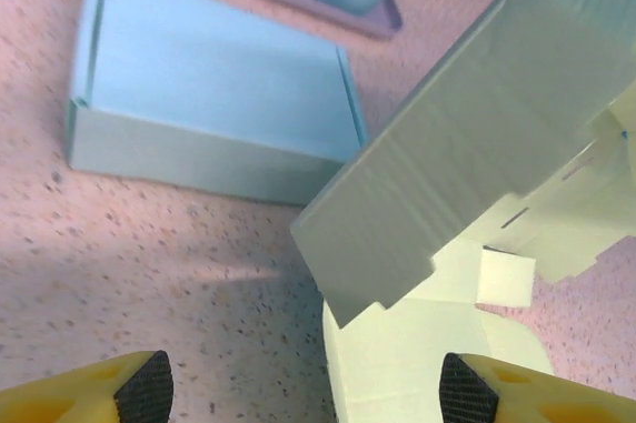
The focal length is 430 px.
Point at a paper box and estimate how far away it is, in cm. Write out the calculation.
Pixel: (202, 94)
Opposite edges: (74, 61), (360, 110)
Size in pixels = sqrt((360 - 74)^2 + (110 - 61)^2) = 290 px
Physical size ≈ 15.3 cm
Distance = focal length * physical size / size in pixels = 430 * 15.3 / 290 = 22.7 cm
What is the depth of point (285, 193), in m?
0.244
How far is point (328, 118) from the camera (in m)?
0.245
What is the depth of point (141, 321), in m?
0.185
